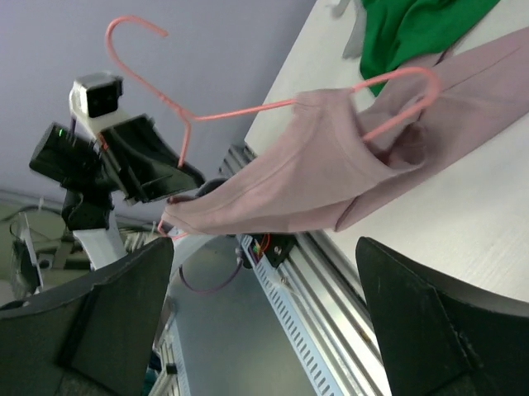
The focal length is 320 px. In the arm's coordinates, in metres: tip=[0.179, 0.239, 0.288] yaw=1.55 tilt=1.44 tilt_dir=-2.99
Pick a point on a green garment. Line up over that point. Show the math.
Green garment: at (405, 29)
Going straight down, the gripper lands at: (501, 306)
Offset right in the image ~ 0.011 m, after correcting for the viewing angle (in raw pixels, the point is left of the landing spot)
Offset up in the image ~ 0.354 m
Image right, in the arm's axes = (cos(yaw), sin(yaw)) = (cos(1.55), sin(1.55)) = (0.021, 1.000)
Image up, in the arm's axes = (-sin(yaw), cos(yaw)) = (-1.000, 0.021)
Move = offset right * image right + offset up * image up = 0.011 * (0.021, 1.000) + 0.354 * (-1.000, 0.021) = (-0.354, 0.018) m
Target = tip + move = (0.179, 0.239) + (-0.354, 0.018) = (-0.175, 0.257) m
Length of the move = sqrt((-0.354)**2 + 0.018**2) = 0.354 m
Lined up to begin with (within 0.02 m)? 0.354 >= 0.02, so no
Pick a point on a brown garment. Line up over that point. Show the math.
Brown garment: at (320, 179)
Going straight down, the gripper lands at: (501, 306)
Offset right in the image ~ -0.068 m
Offset up in the image ~ 0.113 m
Image right, in the arm's axes = (cos(yaw), sin(yaw)) = (cos(1.55), sin(1.55)) = (0.021, 1.000)
Image up, in the arm's axes = (-sin(yaw), cos(yaw)) = (-1.000, 0.021)
Move = offset right * image right + offset up * image up = -0.068 * (0.021, 1.000) + 0.113 * (-1.000, 0.021) = (-0.114, -0.066) m
Target = tip + move = (0.179, 0.239) + (-0.114, -0.066) = (0.065, 0.173) m
Length of the move = sqrt((-0.114)**2 + (-0.066)**2) = 0.132 m
Lined up to begin with (within 0.02 m)? 0.132 >= 0.02, so no
